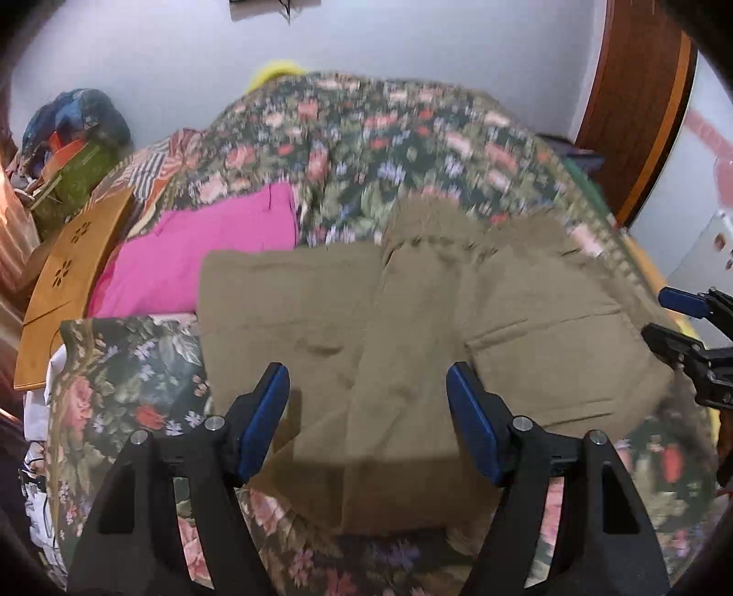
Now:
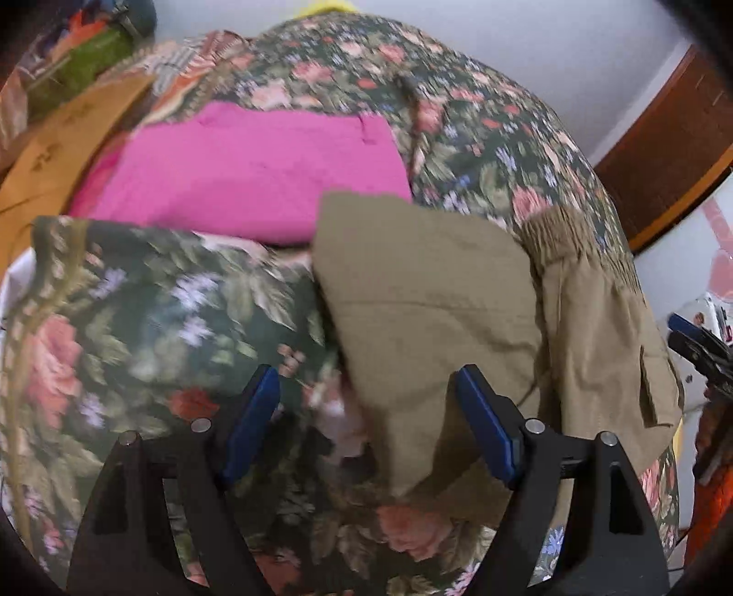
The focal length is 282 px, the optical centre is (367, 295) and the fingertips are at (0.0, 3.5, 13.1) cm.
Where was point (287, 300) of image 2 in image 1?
[195, 347]
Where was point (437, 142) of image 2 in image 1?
[328, 184]
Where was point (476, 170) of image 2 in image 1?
[356, 196]
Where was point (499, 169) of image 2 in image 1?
[382, 185]
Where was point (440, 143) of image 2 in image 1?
[333, 184]
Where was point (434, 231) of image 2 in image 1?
[279, 267]
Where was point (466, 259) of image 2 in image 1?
[299, 282]
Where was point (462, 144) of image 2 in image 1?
[351, 176]
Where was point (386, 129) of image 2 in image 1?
[286, 191]
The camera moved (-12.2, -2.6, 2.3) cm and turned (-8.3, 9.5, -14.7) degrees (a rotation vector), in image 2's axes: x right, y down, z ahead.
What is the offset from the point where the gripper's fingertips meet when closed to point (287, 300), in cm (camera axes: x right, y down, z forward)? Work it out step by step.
In image 1: (195, 347)
Lens distortion: too large to triangulate
Estimated depth ≈ 13.6 cm
Right of the camera ≈ -4.0 cm
Down from the camera ≈ 0.3 cm
Offset = (right, down, depth) - fingertips = (-4.0, 0.3, 13.6) - (0.0, 3.5, 13.1) = (-4.0, -3.2, 0.5) cm
Between the fingers? no
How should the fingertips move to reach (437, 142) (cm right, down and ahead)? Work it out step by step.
In image 1: (328, 184)
Lens distortion: too large to triangulate
Estimated depth ≈ 24.2 cm
Right of the camera ≈ 6.8 cm
Down from the camera ≈ -15.1 cm
Offset = (right, down, depth) - fingertips = (6.8, -15.1, 24.2) - (0.0, 3.5, 13.1) = (6.8, -18.6, 11.1) cm
Between the fingers? no
